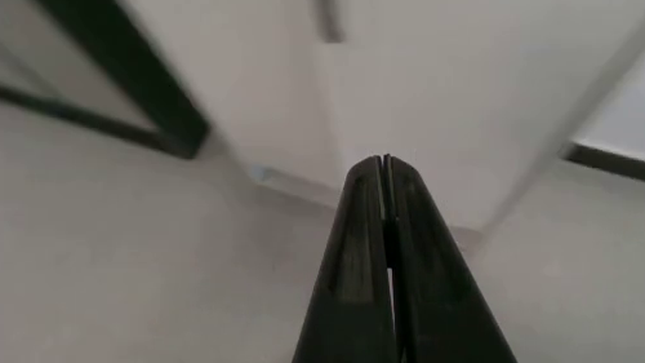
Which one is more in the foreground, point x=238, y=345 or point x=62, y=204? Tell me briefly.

Point x=238, y=345, I think.

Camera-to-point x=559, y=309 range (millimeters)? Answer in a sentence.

I'd estimate 803 millimetres.

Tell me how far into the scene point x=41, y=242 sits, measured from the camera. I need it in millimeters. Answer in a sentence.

It's about 1099 millimetres away.

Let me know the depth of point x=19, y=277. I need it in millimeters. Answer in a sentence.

It's 1073 millimetres away.

